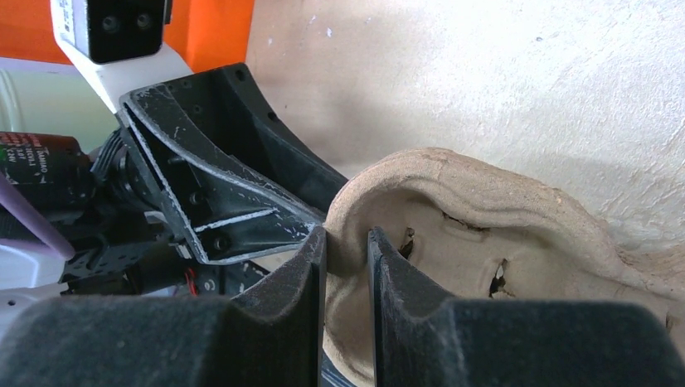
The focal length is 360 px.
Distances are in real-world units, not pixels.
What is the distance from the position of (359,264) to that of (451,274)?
4.4 cm

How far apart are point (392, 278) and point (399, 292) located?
0.010 m

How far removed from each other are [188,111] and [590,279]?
0.203 m

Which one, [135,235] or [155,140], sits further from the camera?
[135,235]

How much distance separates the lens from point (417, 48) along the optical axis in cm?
23.6

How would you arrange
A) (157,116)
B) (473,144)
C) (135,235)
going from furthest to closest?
(135,235) → (473,144) → (157,116)

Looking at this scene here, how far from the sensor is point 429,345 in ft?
0.121

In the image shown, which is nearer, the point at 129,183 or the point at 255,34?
the point at 129,183

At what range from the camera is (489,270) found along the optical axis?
153 millimetres

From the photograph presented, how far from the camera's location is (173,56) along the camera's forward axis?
8.23 inches

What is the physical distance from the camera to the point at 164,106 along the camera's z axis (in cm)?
18.0

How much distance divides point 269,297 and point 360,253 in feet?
0.235

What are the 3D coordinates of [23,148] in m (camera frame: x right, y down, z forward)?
(-0.178, -0.025, 0.204)

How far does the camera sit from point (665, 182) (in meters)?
0.165

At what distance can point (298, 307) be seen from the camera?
2.81 inches

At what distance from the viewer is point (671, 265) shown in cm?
16.3

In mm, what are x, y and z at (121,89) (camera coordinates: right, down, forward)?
(-113, -53, 186)

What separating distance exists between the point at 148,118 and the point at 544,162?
20.7 centimetres

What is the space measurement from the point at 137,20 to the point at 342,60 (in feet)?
0.457

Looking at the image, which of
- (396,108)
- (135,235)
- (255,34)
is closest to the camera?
(396,108)

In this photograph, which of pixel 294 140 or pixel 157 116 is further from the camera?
pixel 294 140

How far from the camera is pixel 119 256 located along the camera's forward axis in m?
0.295

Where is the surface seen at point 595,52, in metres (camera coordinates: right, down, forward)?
(0.126, -0.070, 0.175)
